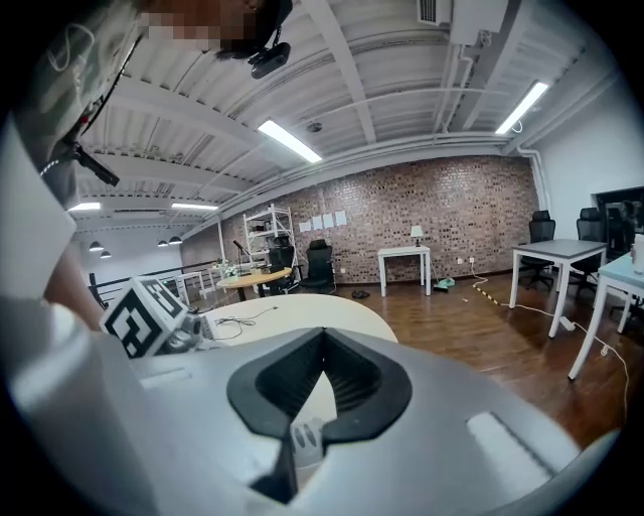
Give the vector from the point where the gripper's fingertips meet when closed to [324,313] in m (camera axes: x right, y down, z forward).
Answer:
(-0.001, 0.208, 0.527)

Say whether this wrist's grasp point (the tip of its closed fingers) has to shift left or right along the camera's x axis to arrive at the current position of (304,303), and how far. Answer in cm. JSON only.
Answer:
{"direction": "left", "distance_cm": 10.9}

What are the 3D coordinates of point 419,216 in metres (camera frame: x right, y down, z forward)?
(1.712, -0.693, 2.519)

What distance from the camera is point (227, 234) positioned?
453.9 centimetres

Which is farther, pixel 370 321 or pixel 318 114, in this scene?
pixel 318 114

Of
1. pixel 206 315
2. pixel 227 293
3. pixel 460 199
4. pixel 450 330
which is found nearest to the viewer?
pixel 206 315

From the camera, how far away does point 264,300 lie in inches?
34.74

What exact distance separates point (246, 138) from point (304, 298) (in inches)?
93.53

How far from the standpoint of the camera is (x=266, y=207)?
3848mm

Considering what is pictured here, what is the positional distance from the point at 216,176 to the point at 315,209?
2120mm

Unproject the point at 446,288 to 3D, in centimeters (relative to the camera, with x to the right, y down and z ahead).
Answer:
(199.4, 58.3, 211.7)

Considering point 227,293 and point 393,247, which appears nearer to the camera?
point 393,247

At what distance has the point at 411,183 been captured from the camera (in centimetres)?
248.6

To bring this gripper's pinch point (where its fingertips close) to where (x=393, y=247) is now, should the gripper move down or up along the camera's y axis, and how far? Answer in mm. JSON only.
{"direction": "up", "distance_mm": 174}

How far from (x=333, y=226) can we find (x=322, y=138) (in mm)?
1731

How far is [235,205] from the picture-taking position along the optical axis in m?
4.200

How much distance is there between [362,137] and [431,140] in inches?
48.85

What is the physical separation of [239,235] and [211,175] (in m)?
2.015

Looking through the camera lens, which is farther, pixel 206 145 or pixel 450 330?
pixel 206 145

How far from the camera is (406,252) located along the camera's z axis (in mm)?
2186

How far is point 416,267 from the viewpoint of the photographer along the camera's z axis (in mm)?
2651

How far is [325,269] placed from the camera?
272.1 centimetres

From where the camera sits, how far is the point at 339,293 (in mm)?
2918

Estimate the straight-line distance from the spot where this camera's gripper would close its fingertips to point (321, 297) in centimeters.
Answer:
75.5

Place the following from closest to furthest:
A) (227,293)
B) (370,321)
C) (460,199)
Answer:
(370,321) → (460,199) → (227,293)

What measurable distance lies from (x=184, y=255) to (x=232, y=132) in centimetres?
497.5

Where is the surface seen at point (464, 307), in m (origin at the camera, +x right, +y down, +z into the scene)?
(1.807, 0.710, 1.524)
